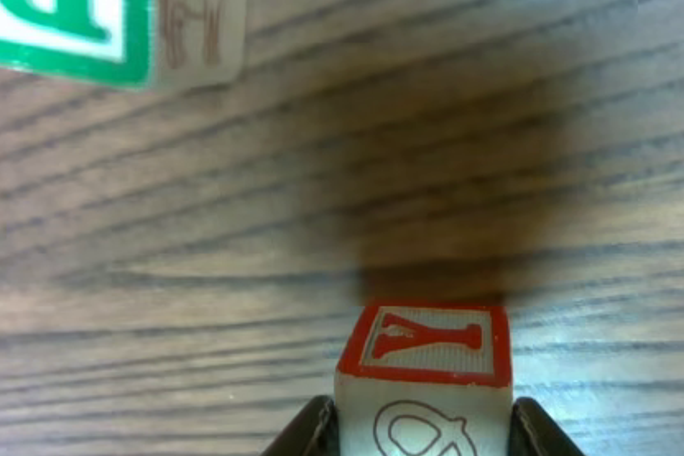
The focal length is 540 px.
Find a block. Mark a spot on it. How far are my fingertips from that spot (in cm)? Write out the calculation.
Where the fingertips would meet: pixel (421, 428), depth ≈ 9.5 cm
Block: pixel (425, 362), depth ≈ 9.0 cm
Ahead = object depth − fingertip depth = 9.0 − 9.5 = -0.5 cm
Right of the fingertips ≈ 0.1 cm
Down from the fingertips ≈ -1.3 cm
Distance = √(ahead² + right² + down²) = √((-0.5)² + 0.1² + (-1.3)²) = 1.4 cm
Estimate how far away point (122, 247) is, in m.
0.118
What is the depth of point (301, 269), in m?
0.115
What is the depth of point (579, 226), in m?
0.105
